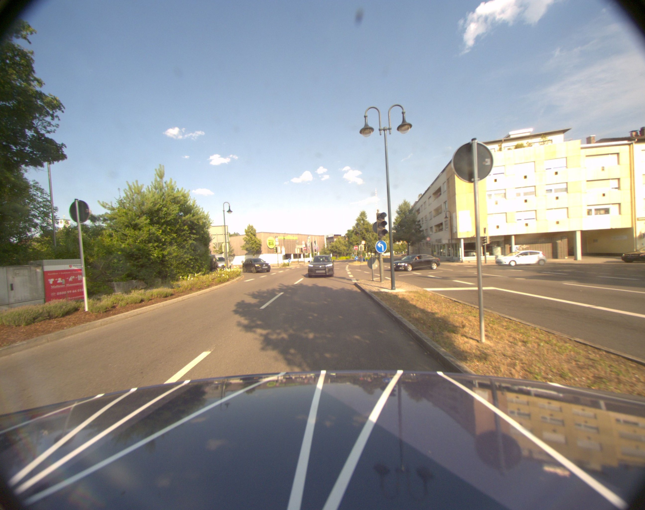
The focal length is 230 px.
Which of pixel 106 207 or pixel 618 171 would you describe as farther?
pixel 618 171

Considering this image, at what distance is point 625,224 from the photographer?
82.5 ft

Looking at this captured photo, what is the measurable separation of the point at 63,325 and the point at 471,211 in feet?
110

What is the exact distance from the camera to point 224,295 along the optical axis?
33.3 ft

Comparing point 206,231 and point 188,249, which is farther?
point 206,231

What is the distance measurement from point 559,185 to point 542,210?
10.3 ft

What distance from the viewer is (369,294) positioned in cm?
837

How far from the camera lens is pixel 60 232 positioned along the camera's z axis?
11.9 m

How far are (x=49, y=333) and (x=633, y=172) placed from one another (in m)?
45.8

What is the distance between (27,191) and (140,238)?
4.46 m

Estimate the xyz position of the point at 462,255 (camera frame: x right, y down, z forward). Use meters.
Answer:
(18.11, -0.31, 29.64)

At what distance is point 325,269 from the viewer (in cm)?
1630

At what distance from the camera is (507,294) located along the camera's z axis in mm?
8204

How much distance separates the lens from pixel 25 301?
690 centimetres

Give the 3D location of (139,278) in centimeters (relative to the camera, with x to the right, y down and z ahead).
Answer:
(-908, 105, 1118)

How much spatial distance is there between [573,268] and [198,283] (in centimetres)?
2656

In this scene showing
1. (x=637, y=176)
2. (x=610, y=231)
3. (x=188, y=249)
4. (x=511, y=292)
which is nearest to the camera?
(x=511, y=292)

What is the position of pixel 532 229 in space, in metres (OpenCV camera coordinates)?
(24.02, -3.18, 26.09)

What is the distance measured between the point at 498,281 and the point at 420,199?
46.2 meters

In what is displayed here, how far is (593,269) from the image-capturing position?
16112 mm

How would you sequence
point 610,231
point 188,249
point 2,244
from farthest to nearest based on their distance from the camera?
point 610,231 → point 188,249 → point 2,244

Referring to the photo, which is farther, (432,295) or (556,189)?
(556,189)

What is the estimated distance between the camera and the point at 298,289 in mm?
11202
